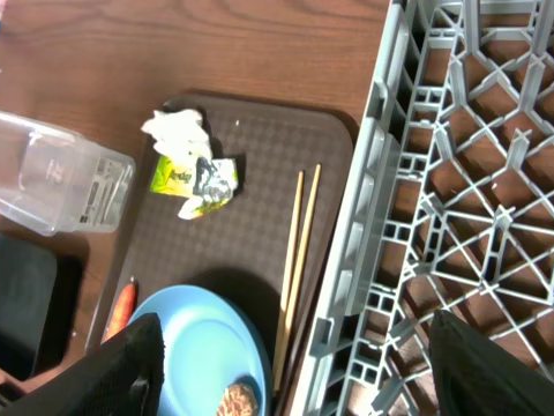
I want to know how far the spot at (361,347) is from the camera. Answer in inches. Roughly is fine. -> 14
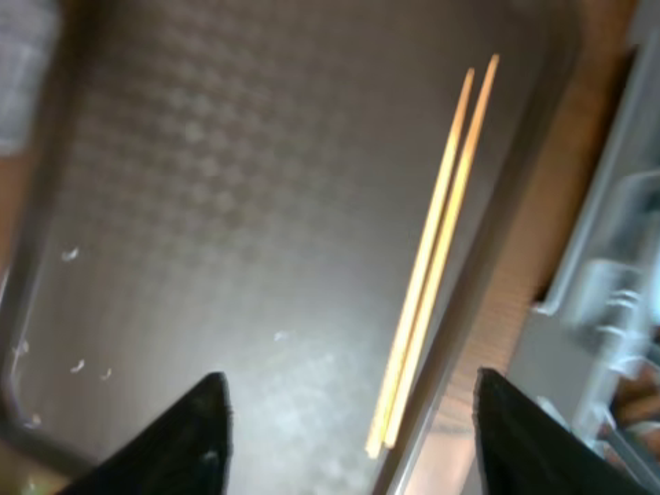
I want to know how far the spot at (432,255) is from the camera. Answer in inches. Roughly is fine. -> 11
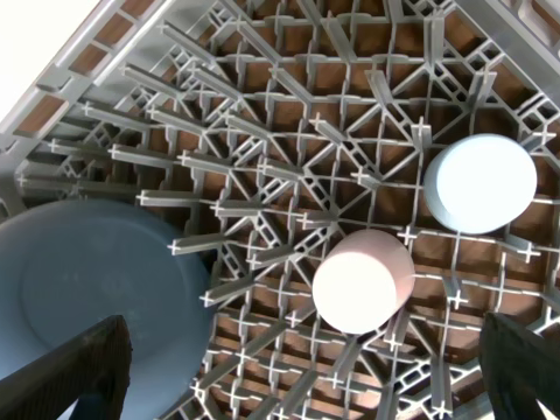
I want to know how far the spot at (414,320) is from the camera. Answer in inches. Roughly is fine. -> 13
